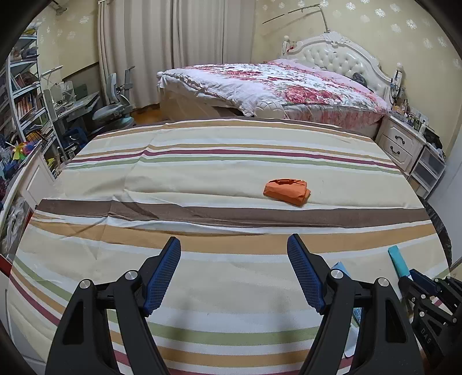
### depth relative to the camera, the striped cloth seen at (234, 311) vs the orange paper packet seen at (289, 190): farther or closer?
closer

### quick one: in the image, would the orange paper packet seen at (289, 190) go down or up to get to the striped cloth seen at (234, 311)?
down

